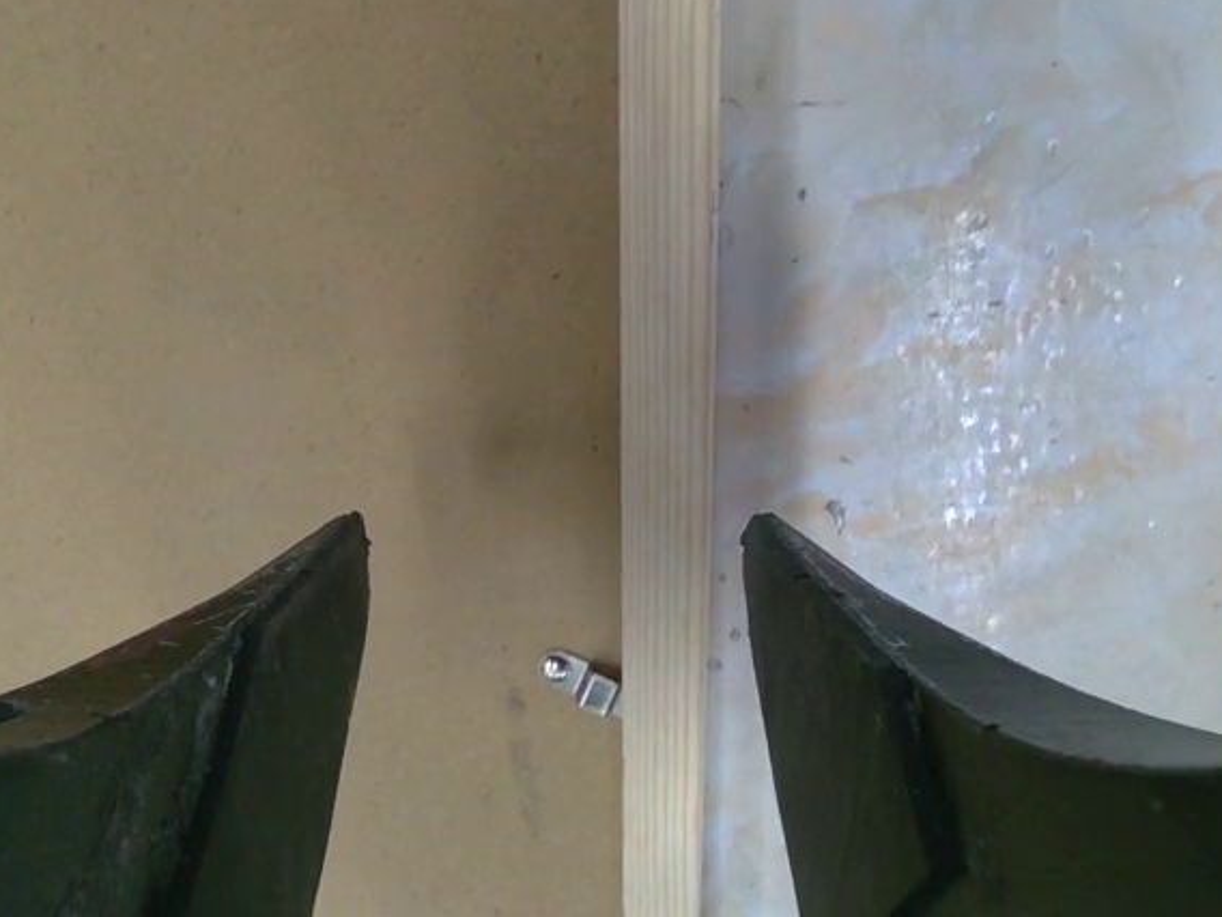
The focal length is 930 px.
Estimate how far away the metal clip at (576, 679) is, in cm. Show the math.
True size ≈ 1.9 cm
Endpoints: (542, 655), (618, 708)
Apparent size = sqrt((618 - 542)^2 + (708 - 655)^2) = 93 px
Distance from the camera = focal length * true size / apparent size = 930 * 1.9 / 93 = 19.0 cm
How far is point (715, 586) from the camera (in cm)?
18.2
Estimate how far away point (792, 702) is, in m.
0.117
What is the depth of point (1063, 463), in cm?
16.6
